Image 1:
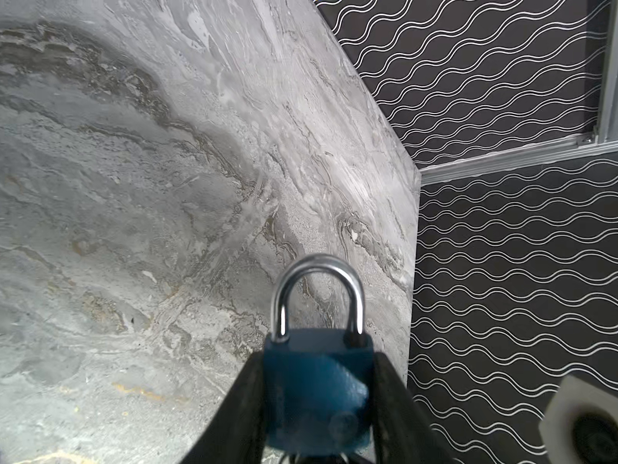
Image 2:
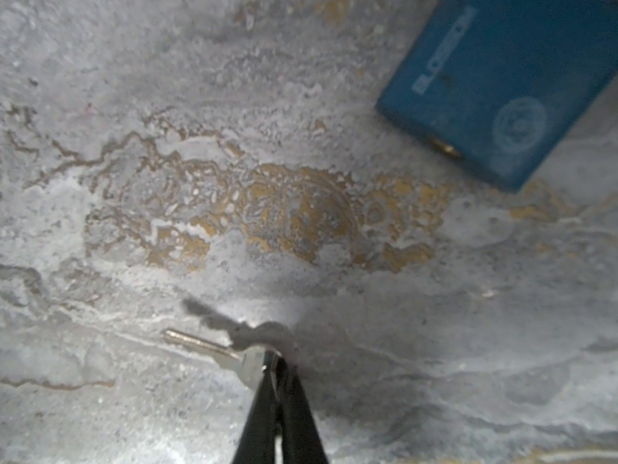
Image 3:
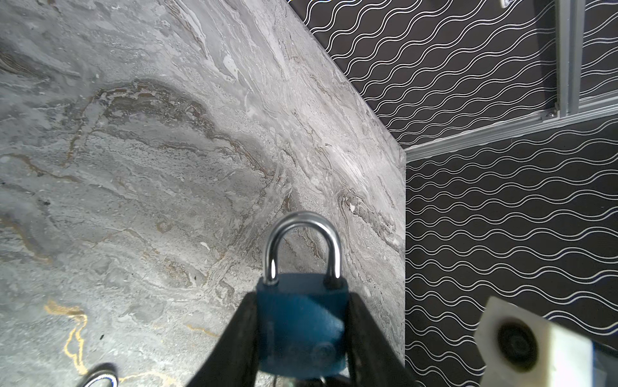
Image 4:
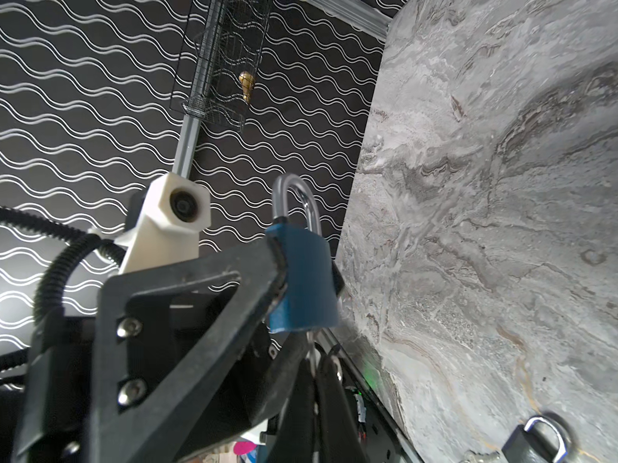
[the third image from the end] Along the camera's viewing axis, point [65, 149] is 93 mm out.
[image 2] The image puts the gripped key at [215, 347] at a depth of 99 mm.
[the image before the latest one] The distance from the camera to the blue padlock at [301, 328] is 75 mm.
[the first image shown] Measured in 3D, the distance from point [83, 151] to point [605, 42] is 739 mm.
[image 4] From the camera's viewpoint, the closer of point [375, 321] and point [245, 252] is point [245, 252].
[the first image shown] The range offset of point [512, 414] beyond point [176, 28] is 238 mm.
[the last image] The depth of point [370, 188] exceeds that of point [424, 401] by 233 mm.
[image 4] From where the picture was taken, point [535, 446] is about 198 mm away.
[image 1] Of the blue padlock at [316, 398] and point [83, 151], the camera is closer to the blue padlock at [316, 398].
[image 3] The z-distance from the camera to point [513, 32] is 452 mm.
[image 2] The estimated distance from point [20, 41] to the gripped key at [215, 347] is 121 mm.
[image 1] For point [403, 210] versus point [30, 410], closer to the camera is point [30, 410].
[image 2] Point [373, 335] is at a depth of 91 mm.
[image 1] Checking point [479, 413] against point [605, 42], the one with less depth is point [605, 42].
